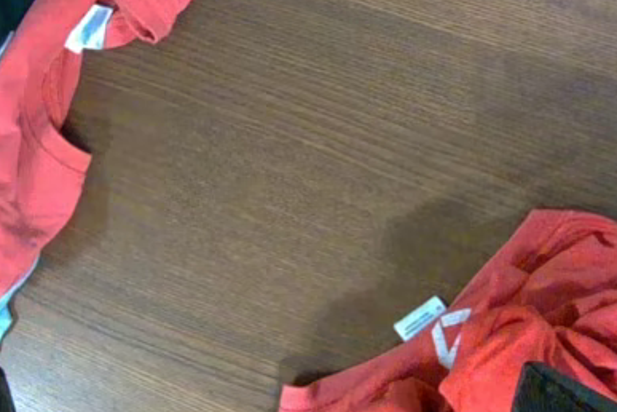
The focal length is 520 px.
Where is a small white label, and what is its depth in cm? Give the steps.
Position in the image: (420, 318)
Opposite edges: (398, 334), (440, 302)
Size in the image = √((440 − 398)² + (334 − 302)²) = 53 px
True size ≈ 3.3 cm
Depth = focal length × true size ÷ size in the image = 520 × 3.3 ÷ 53 = 32.4 cm
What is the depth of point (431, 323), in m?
0.315
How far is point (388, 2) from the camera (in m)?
0.347
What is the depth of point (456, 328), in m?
0.300
